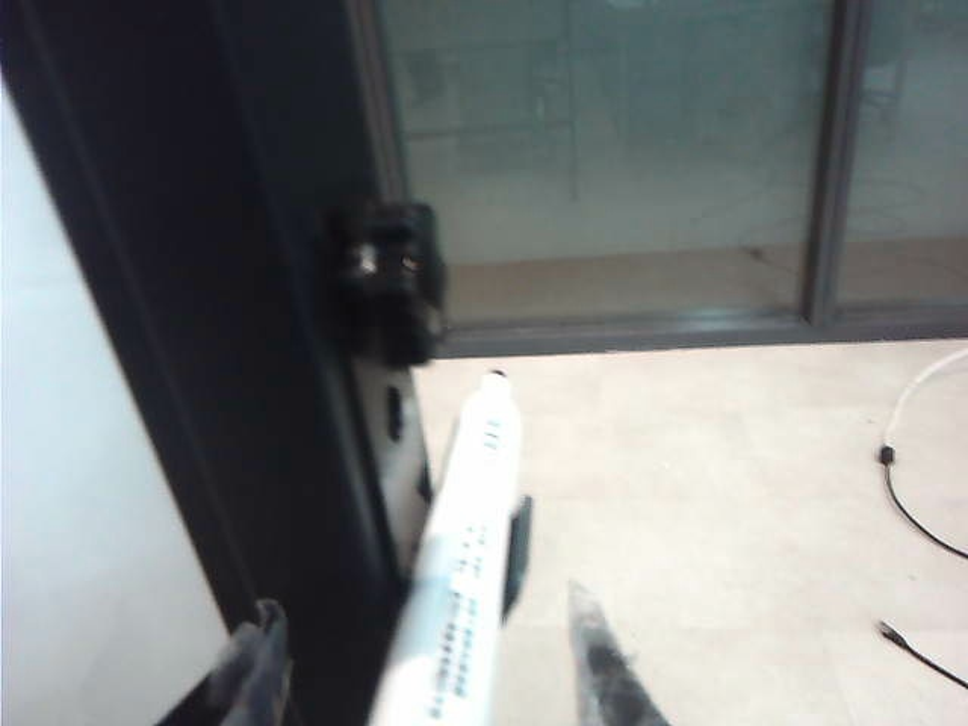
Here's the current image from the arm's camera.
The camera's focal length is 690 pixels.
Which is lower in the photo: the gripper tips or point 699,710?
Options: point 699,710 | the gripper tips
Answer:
point 699,710
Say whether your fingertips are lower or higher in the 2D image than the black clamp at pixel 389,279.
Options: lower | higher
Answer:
lower
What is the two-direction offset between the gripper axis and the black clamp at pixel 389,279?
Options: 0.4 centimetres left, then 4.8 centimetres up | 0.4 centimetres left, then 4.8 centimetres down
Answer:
0.4 centimetres left, then 4.8 centimetres up
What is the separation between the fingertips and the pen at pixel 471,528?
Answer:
1.9 centimetres
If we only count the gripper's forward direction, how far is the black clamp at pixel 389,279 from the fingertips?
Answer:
1.2 centimetres
